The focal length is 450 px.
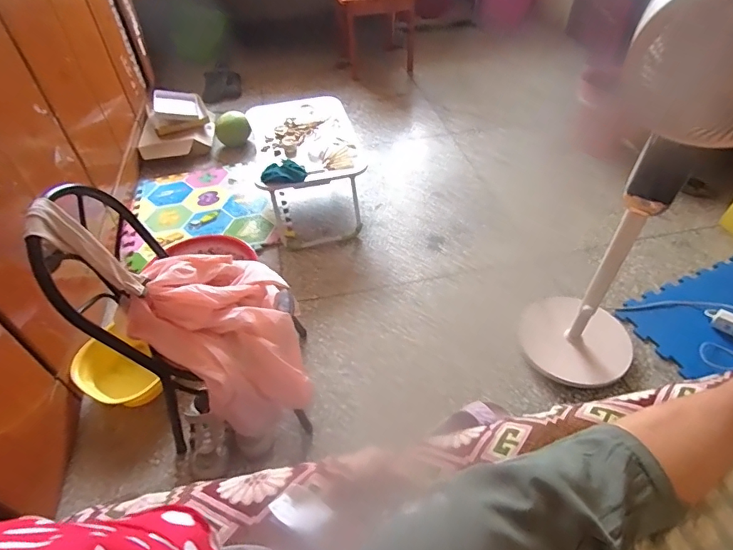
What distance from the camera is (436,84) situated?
2.374m

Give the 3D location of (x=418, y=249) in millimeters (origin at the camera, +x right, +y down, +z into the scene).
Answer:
(178, -88, 1564)

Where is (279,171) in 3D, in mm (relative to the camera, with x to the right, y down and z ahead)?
(-282, -333, 1463)

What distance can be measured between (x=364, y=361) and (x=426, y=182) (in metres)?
0.868

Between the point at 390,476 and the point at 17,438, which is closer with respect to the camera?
the point at 390,476

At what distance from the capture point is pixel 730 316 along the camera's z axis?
122.2 cm

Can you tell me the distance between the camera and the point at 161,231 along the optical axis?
1.649m

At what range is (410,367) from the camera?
125.1cm

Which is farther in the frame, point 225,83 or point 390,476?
point 225,83

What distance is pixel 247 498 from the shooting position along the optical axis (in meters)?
0.573

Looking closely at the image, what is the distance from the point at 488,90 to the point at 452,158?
1.849 ft

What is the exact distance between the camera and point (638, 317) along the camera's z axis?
131.1cm

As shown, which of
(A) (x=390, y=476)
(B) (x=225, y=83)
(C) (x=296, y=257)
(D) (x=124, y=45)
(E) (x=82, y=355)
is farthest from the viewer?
(B) (x=225, y=83)

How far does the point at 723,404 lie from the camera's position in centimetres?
57.3

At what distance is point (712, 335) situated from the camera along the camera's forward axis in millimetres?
1216

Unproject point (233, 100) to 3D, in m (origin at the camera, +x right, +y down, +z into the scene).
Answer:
(-0.710, -0.935, 2.429)

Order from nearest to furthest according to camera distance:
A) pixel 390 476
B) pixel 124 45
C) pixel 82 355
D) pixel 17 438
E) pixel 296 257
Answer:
pixel 390 476 → pixel 17 438 → pixel 82 355 → pixel 296 257 → pixel 124 45

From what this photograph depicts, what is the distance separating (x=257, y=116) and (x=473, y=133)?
94.5 cm

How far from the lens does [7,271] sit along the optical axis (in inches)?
48.22

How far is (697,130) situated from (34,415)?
4.869 ft

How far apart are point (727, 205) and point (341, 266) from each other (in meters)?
1.349

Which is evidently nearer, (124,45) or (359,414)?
(359,414)

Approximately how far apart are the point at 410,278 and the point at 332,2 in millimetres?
1912
